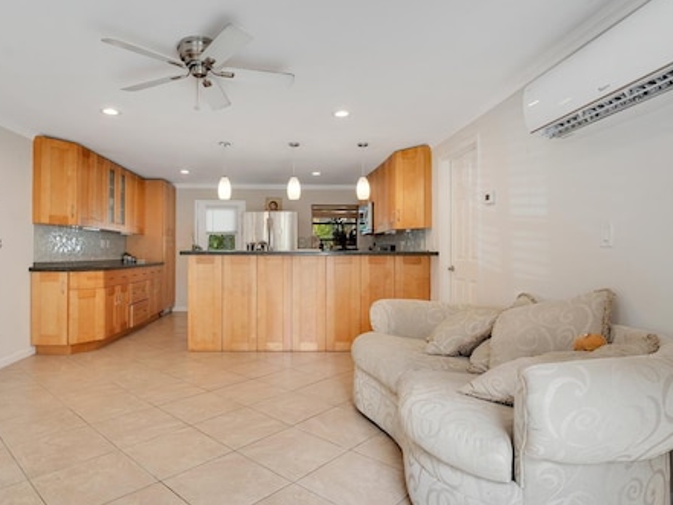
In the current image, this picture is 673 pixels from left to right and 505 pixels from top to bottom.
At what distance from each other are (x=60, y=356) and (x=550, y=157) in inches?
186

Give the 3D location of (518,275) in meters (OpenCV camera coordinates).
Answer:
(1.28, 0.16, 2.94)

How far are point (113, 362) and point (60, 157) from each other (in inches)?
89.5

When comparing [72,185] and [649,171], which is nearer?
[649,171]

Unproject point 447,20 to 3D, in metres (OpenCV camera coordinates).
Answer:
(0.57, -1.23, 2.08)

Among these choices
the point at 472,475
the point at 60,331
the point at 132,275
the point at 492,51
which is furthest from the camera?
the point at 132,275

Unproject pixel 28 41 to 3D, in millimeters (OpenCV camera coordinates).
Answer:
(-1799, -1227, 2006)

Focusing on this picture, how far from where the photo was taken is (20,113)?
10.1ft

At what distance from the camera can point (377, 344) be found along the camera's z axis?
258 centimetres

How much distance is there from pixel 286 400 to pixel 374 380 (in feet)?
2.49

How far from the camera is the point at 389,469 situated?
1.99 metres

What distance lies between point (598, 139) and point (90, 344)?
4809 mm

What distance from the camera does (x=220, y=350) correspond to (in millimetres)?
4063

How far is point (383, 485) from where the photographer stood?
1.85m

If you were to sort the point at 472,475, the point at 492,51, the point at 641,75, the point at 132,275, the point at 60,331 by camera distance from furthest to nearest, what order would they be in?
the point at 132,275
the point at 60,331
the point at 492,51
the point at 641,75
the point at 472,475

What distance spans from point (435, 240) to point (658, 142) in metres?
2.55

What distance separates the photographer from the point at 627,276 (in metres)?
2.05

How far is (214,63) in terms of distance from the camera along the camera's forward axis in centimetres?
212

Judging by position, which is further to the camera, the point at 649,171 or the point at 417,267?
the point at 417,267

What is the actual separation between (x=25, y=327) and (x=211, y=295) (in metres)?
1.91

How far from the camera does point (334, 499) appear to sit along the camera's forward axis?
1.71 m

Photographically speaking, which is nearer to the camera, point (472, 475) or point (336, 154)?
point (472, 475)

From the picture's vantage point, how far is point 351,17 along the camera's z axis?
2002 mm
